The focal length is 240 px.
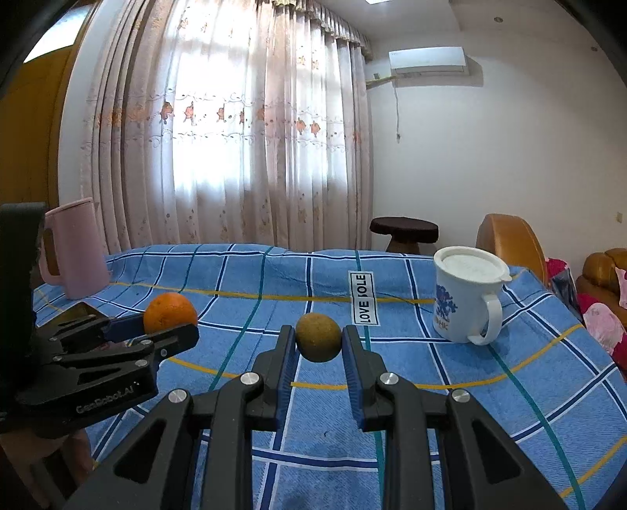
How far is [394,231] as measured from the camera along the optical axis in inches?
73.75

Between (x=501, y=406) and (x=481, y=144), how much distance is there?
92.93 inches

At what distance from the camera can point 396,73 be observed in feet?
5.777

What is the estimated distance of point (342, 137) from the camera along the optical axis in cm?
189.6

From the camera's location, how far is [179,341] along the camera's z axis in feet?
0.449

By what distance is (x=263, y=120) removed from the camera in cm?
121.2

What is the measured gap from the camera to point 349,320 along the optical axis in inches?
12.26

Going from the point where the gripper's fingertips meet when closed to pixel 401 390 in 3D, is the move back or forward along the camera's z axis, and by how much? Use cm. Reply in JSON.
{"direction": "back", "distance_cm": 5.8}

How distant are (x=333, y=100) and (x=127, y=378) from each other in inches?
88.41

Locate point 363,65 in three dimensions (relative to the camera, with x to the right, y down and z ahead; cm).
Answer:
(52.2, -226.4, 190.3)

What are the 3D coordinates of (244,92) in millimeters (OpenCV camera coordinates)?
(-438, -1086, 1131)

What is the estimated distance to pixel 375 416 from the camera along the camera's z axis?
0.214 feet

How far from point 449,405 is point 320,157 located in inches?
78.05

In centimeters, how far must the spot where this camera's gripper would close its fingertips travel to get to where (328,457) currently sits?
9.9

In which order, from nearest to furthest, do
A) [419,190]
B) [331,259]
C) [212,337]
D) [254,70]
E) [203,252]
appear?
[212,337]
[331,259]
[203,252]
[254,70]
[419,190]

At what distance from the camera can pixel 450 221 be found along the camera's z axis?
2.041 metres

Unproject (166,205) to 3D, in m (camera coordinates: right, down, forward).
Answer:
(-0.730, -0.315, 0.982)

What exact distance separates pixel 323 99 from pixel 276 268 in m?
1.885

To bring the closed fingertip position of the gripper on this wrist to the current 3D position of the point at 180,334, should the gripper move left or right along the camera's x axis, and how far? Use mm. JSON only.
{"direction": "left", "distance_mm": 93}

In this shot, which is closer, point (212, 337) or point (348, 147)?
point (212, 337)

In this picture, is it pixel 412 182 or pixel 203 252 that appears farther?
pixel 412 182

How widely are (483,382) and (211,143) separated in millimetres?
1441

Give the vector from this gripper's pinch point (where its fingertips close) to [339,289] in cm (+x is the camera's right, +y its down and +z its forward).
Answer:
(3.3, -0.8, 21.9)

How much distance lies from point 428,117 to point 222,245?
237.3 cm

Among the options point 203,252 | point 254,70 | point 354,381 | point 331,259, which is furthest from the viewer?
point 254,70

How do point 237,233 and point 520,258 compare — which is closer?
point 520,258

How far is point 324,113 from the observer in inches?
66.27
